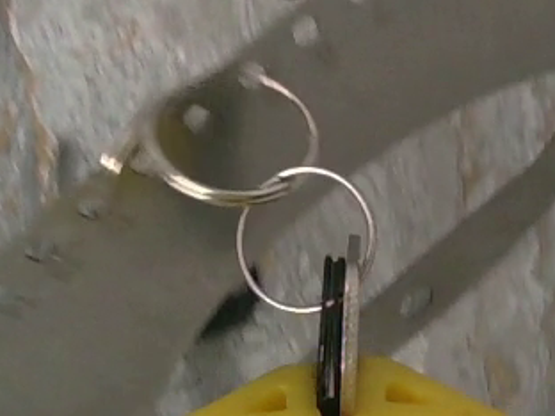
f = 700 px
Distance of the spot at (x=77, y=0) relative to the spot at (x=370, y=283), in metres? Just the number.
0.114
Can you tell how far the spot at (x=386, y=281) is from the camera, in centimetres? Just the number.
16.1
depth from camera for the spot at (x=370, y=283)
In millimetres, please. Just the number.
162
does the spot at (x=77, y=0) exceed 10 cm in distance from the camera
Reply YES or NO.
YES
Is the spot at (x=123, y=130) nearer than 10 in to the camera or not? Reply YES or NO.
YES
